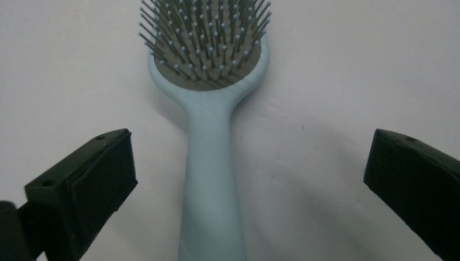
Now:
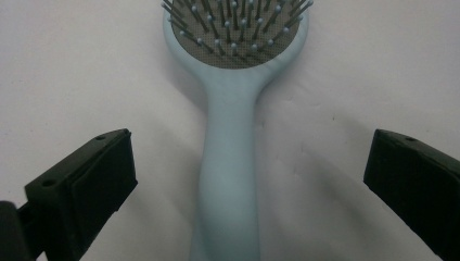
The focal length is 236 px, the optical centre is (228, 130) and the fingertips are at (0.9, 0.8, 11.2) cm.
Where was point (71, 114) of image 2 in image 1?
[65, 146]
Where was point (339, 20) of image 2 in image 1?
[295, 49]
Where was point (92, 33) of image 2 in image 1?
[87, 76]
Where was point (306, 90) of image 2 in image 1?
[276, 107]
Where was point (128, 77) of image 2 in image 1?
[118, 110]
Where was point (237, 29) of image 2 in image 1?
[208, 58]
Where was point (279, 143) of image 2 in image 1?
[257, 153]
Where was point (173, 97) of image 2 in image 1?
[159, 123]
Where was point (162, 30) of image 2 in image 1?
[147, 68]
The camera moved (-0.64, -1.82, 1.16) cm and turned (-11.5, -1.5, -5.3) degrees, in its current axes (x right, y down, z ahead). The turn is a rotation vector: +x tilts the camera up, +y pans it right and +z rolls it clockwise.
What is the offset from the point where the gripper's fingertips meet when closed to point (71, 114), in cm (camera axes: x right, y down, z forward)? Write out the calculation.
In image 1: (65, 146)
Lens distortion: small
Without the rotation = (65, 146) rotated by (11.5, 1.5, 5.3) degrees = (73, 84)
Shift in y = 84 - 114 = -30 px
Pixels from centre = 84 - 130 = -46 px
Depth = (focal length * move down - pixels from centre * move ahead) / shift = (236 * (-1.82) - (-46) * 1.16) / (-30) = (-429.52 - (-53.36)) / (-30) = -376.16 / (-30) = 12.5 cm
Right of the camera = (x - centre x) * depth / focal length = (71 - 228) * 12.5 / 236 = -8.3 cm
Down from the camera = (y - centre y) * depth / focal length = (114 - 130) * 12.5 / 236 = -0.8 cm
From the fingertips = (right, down, depth) - fingertips = (-8.3, -0.8, 12.5) - (0.9, 0.8, 11.2) = (-9.2, -1.6, 1.3) cm
Between the fingers? no
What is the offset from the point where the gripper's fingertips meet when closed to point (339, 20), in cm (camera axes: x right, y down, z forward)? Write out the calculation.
In image 1: (295, 49)
Lens distortion: small
Without the rotation = (295, 49) rotated by (11.5, 1.5, 5.3) degrees = (319, -2)
Shift in y = -2 - 20 = -22 px
Pixels from centre = -2 - 130 = -132 px
Depth = (focal length * move down - pixels from centre * move ahead) / shift = (236 * (-1.82) - (-132) * 1.16) / (-22) = (-429.52 - (-153.12)) / (-22) = -276.4 / (-22) = 12.6 cm
Right of the camera = (x - centre x) * depth / focal length = (339 - 228) * 12.6 / 236 = 5.9 cm
Down from the camera = (y - centre y) * depth / focal length = (20 - 130) * 12.6 / 236 = -5.9 cm
From the fingertips = (right, down, depth) - fingertips = (5.9, -5.9, 12.6) - (0.9, 0.8, 11.2) = (5.0, -6.7, 1.4) cm
Between the fingers? no
